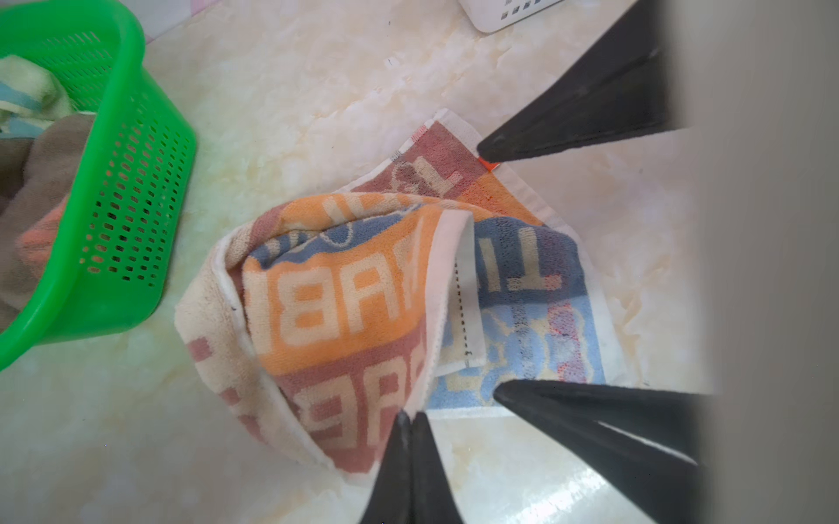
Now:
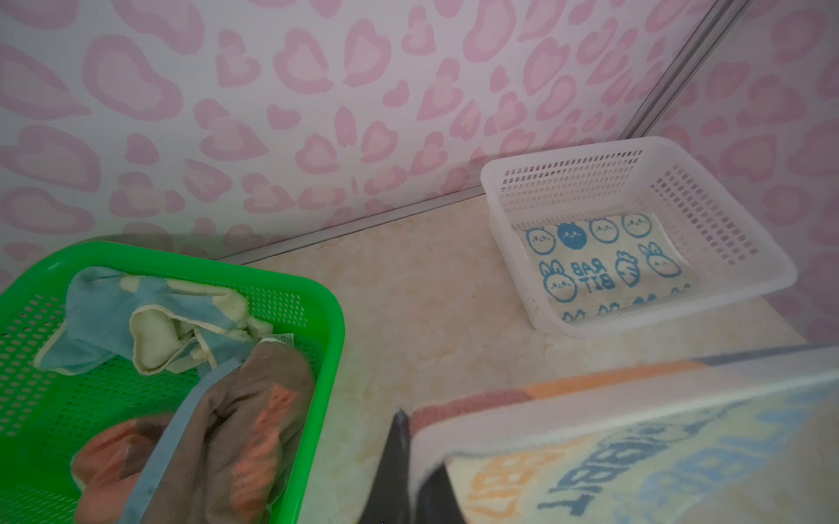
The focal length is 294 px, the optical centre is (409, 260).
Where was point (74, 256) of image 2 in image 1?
out of view
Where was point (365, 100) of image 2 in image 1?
out of view
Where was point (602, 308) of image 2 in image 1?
out of view
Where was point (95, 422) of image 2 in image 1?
out of view
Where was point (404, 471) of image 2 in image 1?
on the gripper
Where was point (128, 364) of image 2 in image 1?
out of view
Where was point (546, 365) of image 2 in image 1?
[498, 77]
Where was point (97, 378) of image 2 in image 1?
out of view
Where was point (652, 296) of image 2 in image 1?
out of view
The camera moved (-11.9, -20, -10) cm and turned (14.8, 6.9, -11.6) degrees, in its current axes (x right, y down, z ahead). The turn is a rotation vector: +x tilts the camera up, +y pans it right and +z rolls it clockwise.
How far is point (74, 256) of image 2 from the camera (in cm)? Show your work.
In image 1: out of view, so can't triangulate
Estimated depth ≈ 34.8 cm
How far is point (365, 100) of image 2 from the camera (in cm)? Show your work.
In image 1: out of view, so can't triangulate
Estimated depth ≈ 37.4 cm
